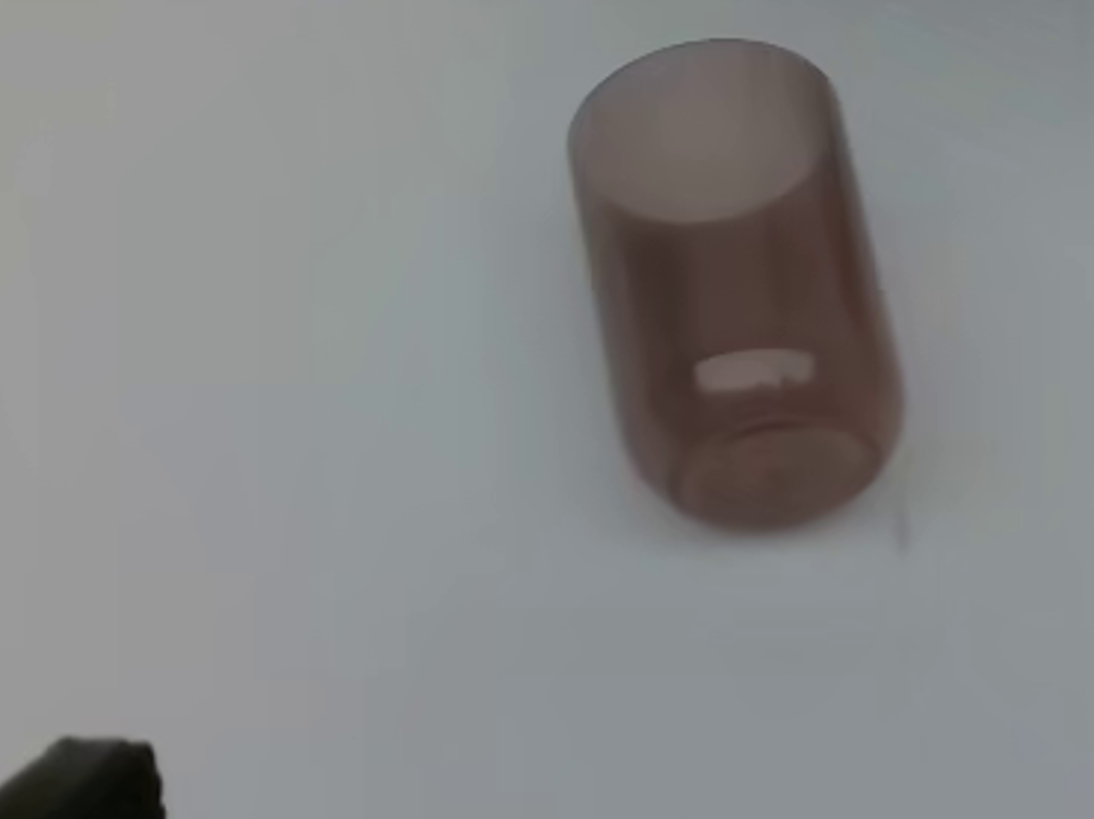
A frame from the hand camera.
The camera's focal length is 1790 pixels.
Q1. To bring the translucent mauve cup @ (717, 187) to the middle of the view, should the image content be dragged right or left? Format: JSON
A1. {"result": "left"}

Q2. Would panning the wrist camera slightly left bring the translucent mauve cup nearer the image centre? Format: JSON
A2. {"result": "no"}

